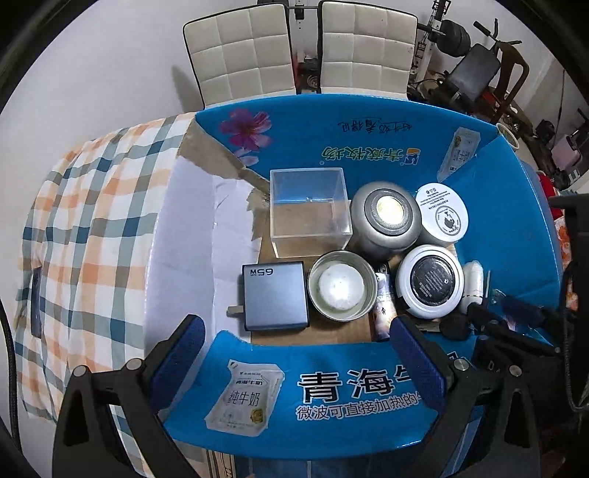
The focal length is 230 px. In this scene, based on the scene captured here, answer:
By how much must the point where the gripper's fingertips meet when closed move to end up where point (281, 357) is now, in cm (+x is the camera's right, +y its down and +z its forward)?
(-1.2, 6.1, 5.3)

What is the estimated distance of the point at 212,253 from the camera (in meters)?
0.203

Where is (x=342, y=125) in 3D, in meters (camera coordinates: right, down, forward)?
(0.044, -0.115, 0.184)

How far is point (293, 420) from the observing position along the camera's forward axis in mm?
111

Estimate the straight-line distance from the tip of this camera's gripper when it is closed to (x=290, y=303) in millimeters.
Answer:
59

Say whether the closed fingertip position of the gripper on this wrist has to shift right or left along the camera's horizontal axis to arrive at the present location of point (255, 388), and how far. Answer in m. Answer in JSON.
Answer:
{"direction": "left", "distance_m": 0.029}

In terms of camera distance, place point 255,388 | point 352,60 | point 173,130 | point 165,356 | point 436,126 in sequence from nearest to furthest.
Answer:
point 165,356
point 255,388
point 436,126
point 173,130
point 352,60

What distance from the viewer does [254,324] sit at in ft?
0.600

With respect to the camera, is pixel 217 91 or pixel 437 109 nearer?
pixel 437 109

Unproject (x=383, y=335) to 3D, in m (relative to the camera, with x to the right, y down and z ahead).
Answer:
(0.084, 0.081, 0.192)

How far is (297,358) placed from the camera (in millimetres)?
183

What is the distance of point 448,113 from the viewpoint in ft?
0.507

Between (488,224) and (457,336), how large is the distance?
0.126m

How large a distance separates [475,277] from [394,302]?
0.290ft

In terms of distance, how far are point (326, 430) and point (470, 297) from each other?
0.561ft

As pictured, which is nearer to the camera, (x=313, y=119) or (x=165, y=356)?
(x=165, y=356)

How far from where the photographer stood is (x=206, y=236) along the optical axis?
0.636 ft

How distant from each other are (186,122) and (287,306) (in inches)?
13.72

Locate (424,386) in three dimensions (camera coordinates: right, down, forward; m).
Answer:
(0.053, 0.056, 0.069)

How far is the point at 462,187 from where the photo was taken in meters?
0.209

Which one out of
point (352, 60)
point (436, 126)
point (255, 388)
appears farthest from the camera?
point (352, 60)

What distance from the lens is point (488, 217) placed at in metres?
0.179

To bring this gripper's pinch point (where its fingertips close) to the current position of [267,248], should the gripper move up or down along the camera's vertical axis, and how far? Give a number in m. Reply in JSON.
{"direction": "up", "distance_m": 0.036}

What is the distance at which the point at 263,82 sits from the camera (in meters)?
0.727

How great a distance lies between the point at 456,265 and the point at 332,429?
0.179 metres

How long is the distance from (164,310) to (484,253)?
0.305 metres

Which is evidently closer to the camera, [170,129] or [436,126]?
[436,126]
